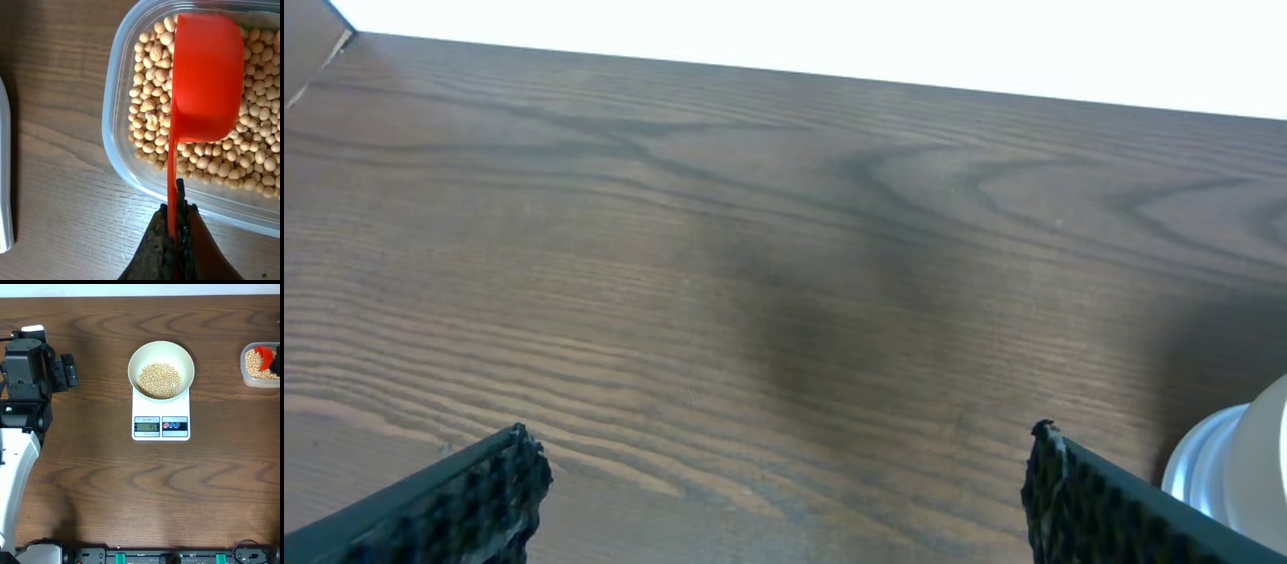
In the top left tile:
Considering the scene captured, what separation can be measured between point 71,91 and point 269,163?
17.9 centimetres

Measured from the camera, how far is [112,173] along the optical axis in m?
0.238

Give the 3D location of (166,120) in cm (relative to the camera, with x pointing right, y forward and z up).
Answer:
(1.6, 14.7, 1.2)

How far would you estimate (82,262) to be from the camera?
0.881ft

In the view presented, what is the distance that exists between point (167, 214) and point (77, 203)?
0.192 metres

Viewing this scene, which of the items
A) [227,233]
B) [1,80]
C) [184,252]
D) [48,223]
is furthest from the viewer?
[48,223]

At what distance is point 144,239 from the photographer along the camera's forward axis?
0.230 ft

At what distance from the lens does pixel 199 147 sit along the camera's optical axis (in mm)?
149

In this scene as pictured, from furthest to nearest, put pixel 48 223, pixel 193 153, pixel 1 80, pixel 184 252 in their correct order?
pixel 48 223
pixel 1 80
pixel 193 153
pixel 184 252

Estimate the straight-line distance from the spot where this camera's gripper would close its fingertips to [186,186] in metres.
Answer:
0.058

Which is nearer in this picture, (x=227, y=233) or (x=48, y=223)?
(x=227, y=233)

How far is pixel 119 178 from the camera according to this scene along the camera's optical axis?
0.775 ft

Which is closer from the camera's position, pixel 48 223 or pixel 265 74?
pixel 265 74

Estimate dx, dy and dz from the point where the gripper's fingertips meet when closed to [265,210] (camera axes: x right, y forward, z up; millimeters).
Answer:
(57, 36, -4)

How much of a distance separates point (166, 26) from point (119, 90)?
4.3cm

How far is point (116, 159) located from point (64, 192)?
0.439ft

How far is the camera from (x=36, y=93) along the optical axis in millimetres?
255

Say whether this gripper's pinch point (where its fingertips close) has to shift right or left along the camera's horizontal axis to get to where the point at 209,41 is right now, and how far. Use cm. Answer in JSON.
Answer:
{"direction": "right", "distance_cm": 1.8}

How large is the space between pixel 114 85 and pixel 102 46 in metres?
0.092

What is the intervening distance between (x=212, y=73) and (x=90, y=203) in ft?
0.633

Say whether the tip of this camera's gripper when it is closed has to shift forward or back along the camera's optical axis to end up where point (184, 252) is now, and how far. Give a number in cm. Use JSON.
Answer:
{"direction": "back", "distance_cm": 2.8}

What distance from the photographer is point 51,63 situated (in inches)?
9.58

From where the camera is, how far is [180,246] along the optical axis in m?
0.072

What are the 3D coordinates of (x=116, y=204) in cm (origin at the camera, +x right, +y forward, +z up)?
(-2.1, 24.2, -6.0)

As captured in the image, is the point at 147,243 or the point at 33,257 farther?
the point at 33,257

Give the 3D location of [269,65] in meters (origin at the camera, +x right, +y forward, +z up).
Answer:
(0.070, 0.128, 0.040)

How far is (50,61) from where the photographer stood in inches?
9.58
